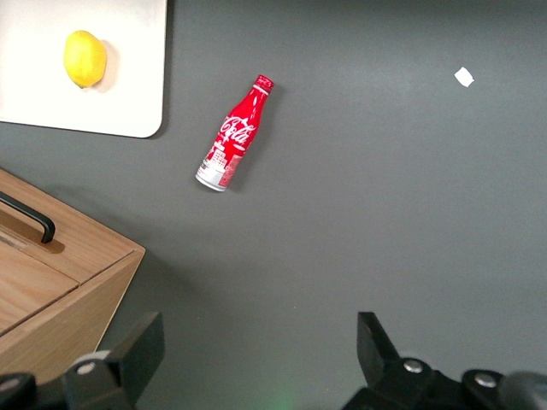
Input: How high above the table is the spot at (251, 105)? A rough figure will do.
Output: Around 5 cm.
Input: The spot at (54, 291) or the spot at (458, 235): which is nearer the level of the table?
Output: The spot at (458, 235).
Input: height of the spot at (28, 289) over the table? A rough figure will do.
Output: Around 22 cm.
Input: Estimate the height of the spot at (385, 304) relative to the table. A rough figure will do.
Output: Around 0 cm.
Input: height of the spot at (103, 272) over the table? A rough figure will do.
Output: Around 12 cm.
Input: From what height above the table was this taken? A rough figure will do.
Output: Around 55 cm.
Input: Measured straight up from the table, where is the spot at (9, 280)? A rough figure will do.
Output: Around 22 cm.
